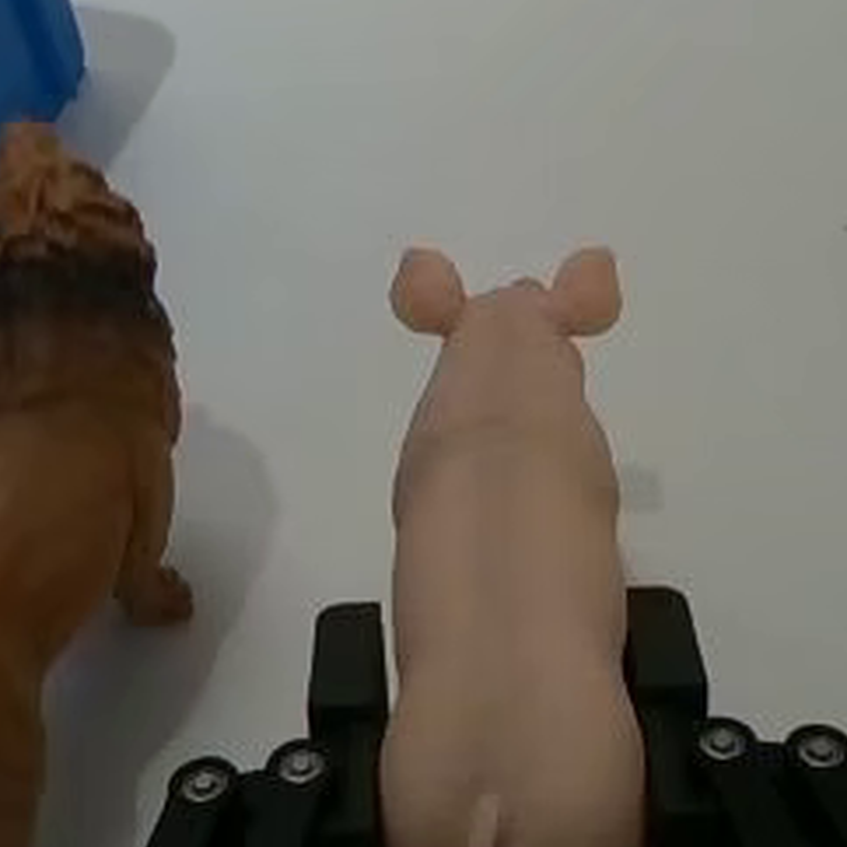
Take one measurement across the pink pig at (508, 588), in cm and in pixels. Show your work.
Actual size ~ 2.7 cm
Edges: (393, 588), (624, 588)
Size in the image = 624 - 393 = 231 px
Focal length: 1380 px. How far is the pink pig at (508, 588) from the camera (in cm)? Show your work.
Depth = focal length * actual size / size in the image = 1380 * 2.7 / 231 = 16.1 cm
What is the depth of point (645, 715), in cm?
15.2
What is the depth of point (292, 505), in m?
0.222
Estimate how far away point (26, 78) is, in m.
0.270
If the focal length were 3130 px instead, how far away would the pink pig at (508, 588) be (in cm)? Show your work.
Depth = focal length * actual size / size in the image = 3130 * 2.7 / 231 = 36.6 cm
